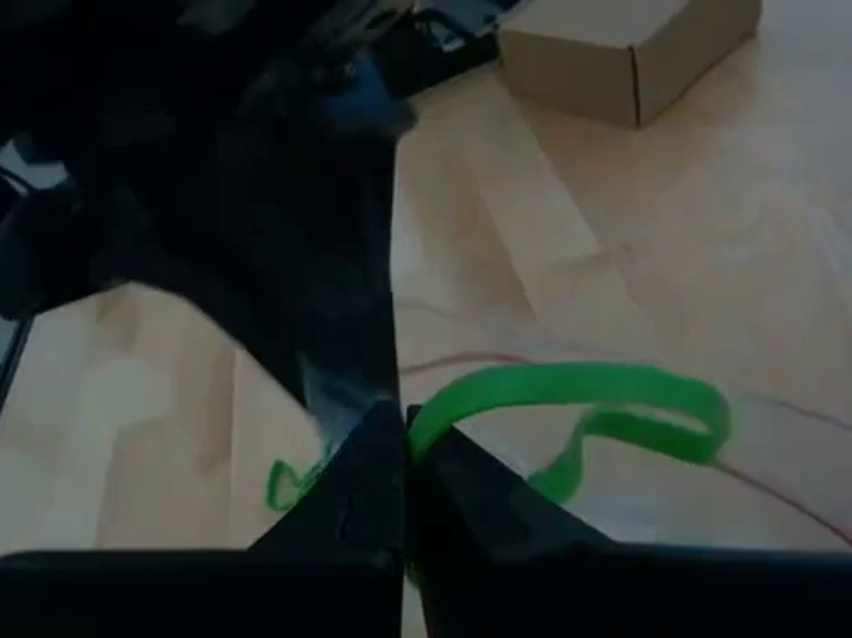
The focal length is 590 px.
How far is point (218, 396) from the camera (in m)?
0.349
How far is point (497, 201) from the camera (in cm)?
35.0
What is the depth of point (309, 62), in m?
0.114
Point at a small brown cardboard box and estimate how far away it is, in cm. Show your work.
Location: (602, 57)
Edges: (502, 62), (714, 62)
Apparent span = 714 - 502 = 212 px
Physical span ≈ 12.1 cm
Distance from the camera = focal length · physical span / apparent span = 590 · 12.1 / 212 = 33.7 cm
